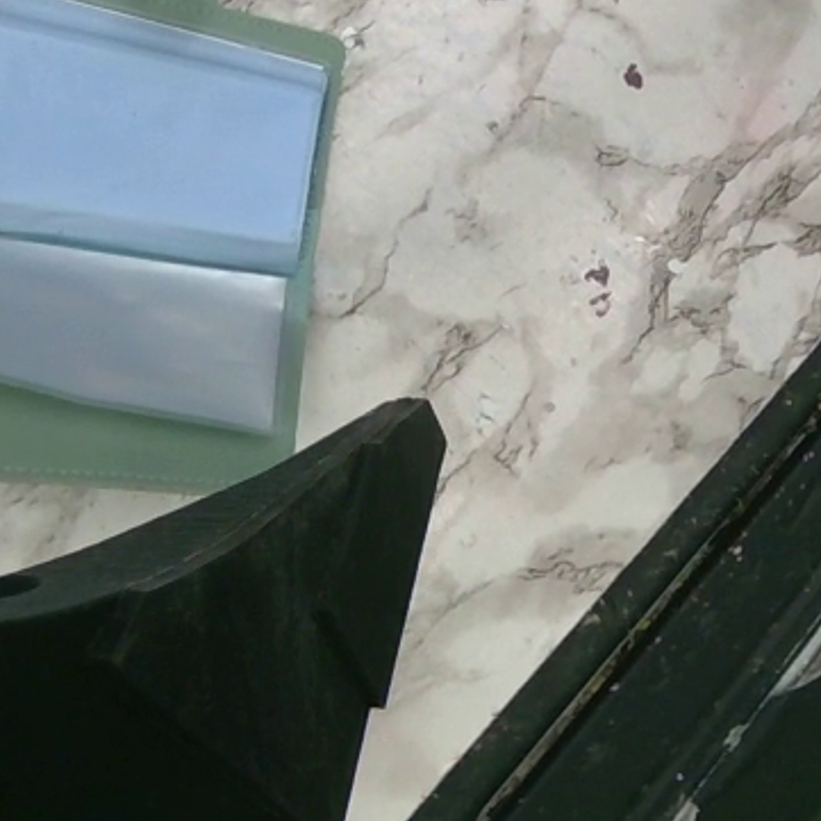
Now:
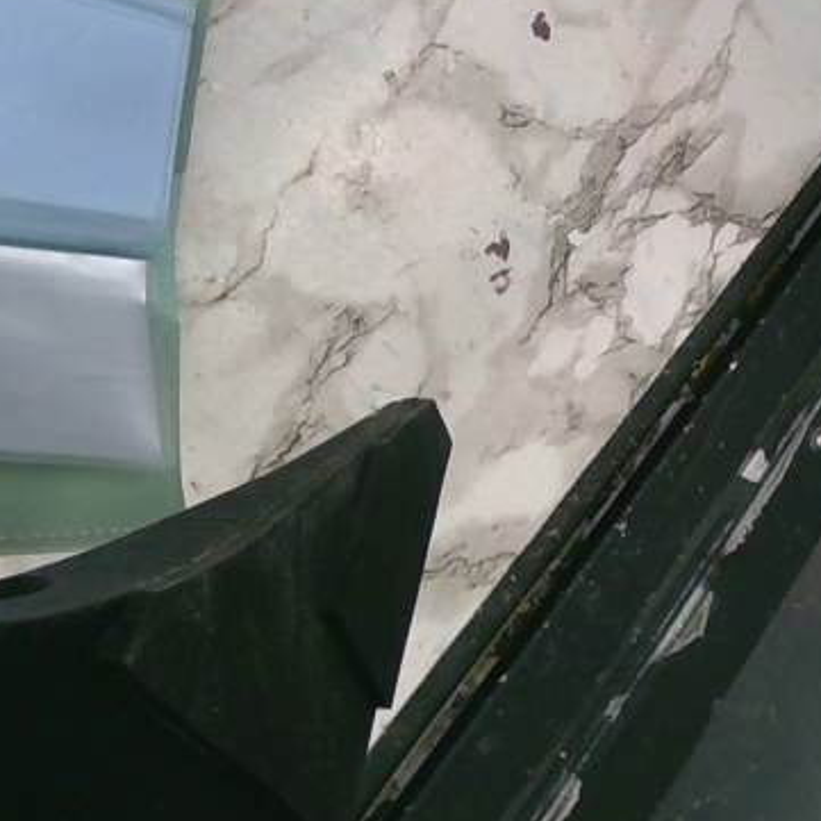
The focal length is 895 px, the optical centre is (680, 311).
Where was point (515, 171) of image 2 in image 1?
[611, 205]
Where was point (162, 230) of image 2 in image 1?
[296, 253]
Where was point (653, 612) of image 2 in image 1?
[778, 644]
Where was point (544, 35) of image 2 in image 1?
[637, 84]
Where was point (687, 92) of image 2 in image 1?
[788, 128]
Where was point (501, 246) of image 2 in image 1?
[600, 273]
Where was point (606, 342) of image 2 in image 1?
[711, 366]
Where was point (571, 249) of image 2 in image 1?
[671, 276]
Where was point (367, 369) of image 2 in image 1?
[475, 379]
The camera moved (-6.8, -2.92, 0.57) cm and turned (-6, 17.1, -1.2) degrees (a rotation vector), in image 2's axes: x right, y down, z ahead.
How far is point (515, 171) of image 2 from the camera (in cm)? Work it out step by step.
In image 1: (611, 205)
Lens distortion: small
Corrected for the turn = (611, 205) rotated by (6, -17.1, 1.2) degrees = (326, 92)
Shift in x = 326 - 515 = -189 px
Pixels from centre = 326 - 680 = -354 px
Depth = (focal length × move right - pixels from centre × move ahead) / shift = (895 × (-6.8) - (-354) × 0.57) / (-189) = (-6086 - (-201.78)) / (-189) = -5884.22 / (-189) = 31.1 cm
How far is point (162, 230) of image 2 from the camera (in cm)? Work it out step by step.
In image 1: (296, 253)
Lens distortion: small
Corrected for the turn = (296, 253) rotated by (6, -17.1, 1.2) degrees = (-86, 122)
Shift in x = -86 - 162 = -248 px
Pixels from centre = -86 - 680 = -766 px
Depth = (focal length × move right - pixels from centre × move ahead) / shift = (895 × (-6.8) - (-766) × 0.57) / (-248) = (-6086 - (-436.62)) / (-248) = -5649.38 / (-248) = 22.8 cm
